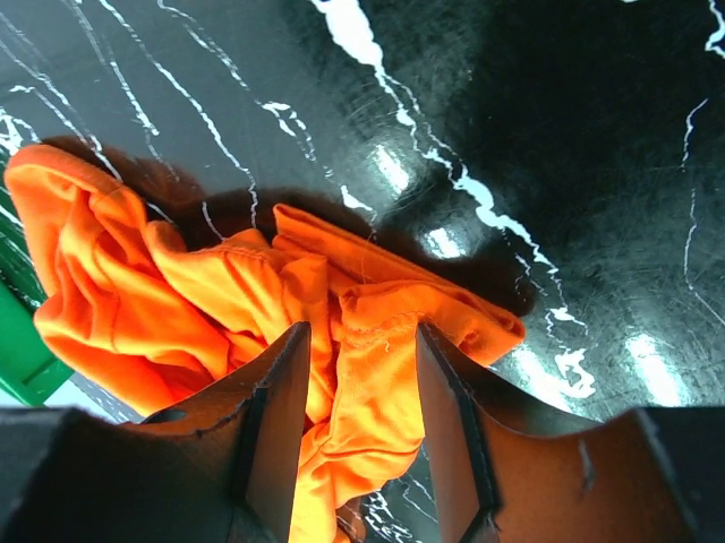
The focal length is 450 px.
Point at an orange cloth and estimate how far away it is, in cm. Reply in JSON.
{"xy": [152, 317], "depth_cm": 20.4}
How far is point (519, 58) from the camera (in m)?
0.091
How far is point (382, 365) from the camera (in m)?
0.157
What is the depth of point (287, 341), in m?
0.127
